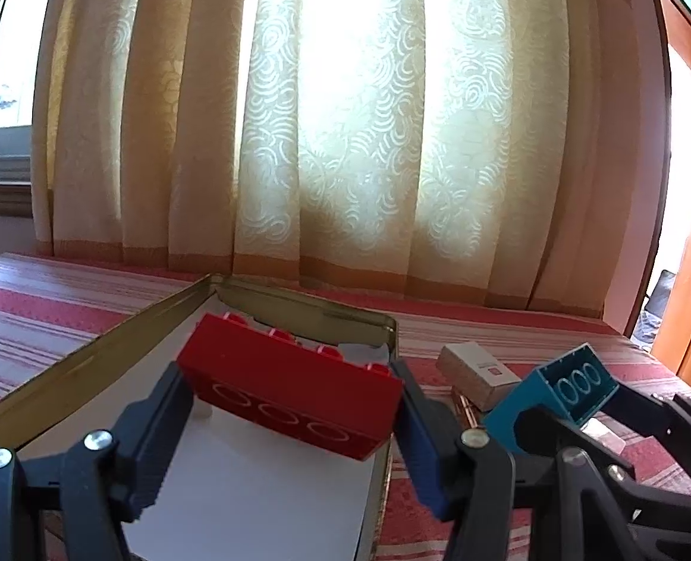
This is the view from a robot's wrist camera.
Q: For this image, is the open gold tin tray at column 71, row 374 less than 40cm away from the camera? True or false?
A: true
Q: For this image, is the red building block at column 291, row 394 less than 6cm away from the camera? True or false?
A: false
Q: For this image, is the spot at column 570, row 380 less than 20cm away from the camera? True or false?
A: true
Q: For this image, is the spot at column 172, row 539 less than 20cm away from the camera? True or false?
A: true
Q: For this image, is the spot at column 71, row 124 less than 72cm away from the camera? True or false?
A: true
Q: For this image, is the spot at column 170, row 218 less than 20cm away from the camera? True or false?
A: false
